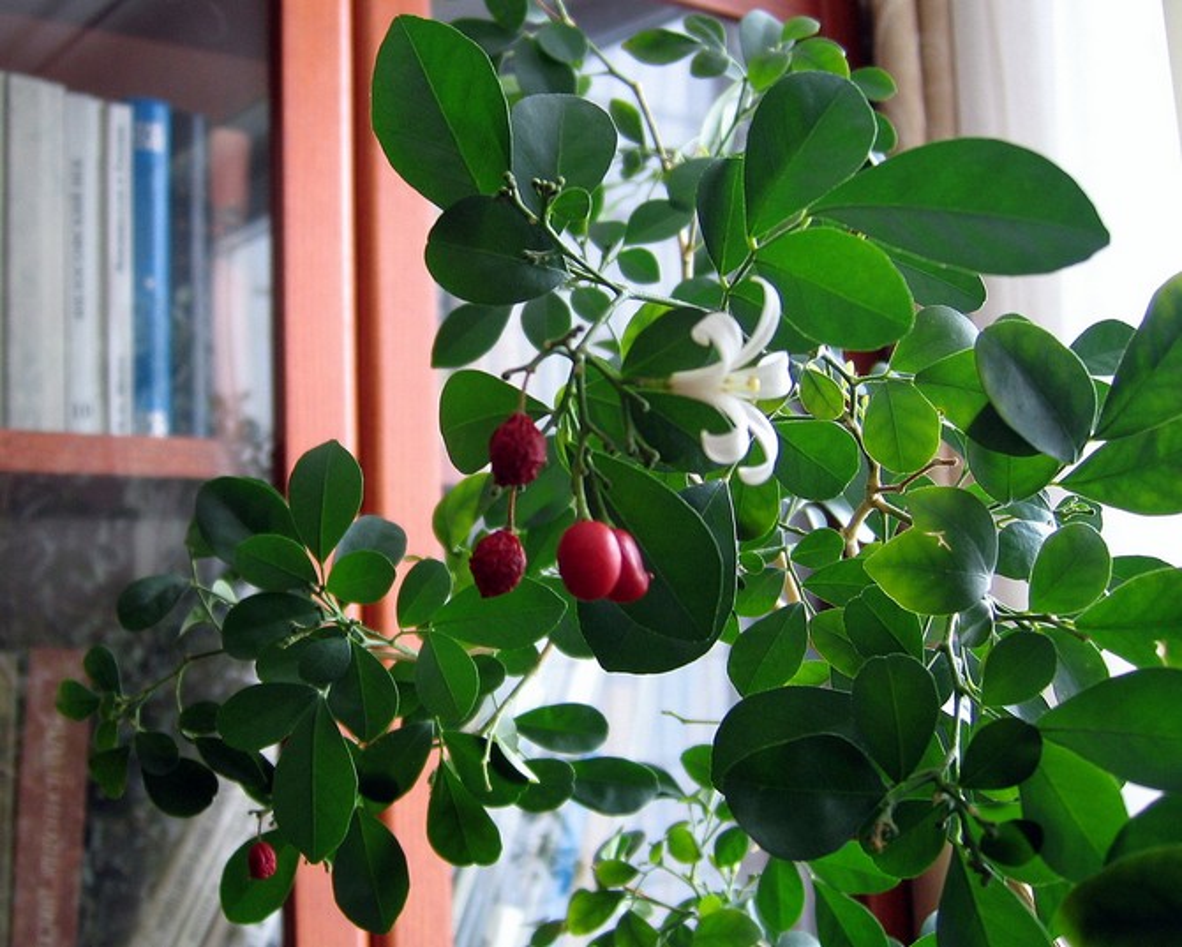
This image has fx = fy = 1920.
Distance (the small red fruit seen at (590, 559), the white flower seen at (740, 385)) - 1.6in.
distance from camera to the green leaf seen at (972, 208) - 11.3in.
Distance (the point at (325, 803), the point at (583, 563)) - 3.9in.
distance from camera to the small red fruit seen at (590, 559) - 11.0in.
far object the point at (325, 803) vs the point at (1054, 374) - The point at (325, 803).
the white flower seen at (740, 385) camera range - 11.8in.
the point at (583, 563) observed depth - 11.0in.
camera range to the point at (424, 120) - 12.3in.
